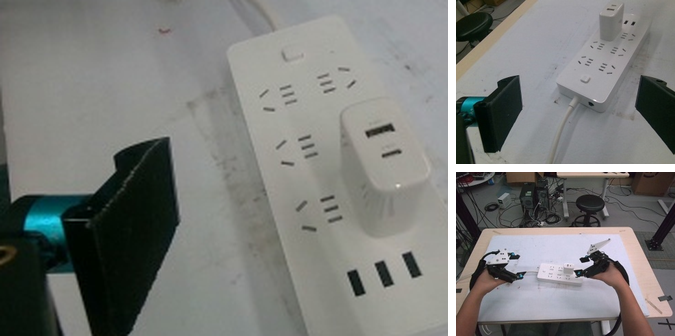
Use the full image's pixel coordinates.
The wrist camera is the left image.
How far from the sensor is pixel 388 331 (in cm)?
16.3

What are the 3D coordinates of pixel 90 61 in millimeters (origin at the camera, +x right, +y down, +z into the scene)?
(-111, -91, 363)

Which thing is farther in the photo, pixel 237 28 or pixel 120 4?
pixel 120 4

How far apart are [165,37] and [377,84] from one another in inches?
7.71

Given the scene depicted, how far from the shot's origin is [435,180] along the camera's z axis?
0.22 meters

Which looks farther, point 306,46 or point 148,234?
point 306,46

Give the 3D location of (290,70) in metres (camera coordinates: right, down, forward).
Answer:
(0.044, -0.064, 0.259)

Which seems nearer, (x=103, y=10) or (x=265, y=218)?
(x=265, y=218)

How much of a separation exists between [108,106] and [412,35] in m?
0.24

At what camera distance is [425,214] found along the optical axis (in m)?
0.18

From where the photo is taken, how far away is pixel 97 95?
1.106ft

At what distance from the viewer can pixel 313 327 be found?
174 mm

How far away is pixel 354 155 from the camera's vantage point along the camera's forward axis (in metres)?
0.17

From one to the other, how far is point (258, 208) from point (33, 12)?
12.73 inches

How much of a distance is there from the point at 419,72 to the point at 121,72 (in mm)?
234

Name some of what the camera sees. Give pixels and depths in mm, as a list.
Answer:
- strip [300, 83]: 251 mm

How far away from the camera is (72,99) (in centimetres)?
34.3

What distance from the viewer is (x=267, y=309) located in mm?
212
